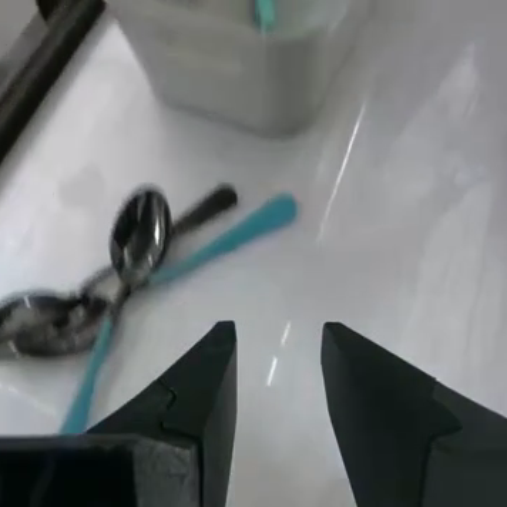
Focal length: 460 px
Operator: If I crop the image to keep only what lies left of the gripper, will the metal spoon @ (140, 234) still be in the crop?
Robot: yes
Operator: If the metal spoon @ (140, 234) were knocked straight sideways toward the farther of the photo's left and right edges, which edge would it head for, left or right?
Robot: right
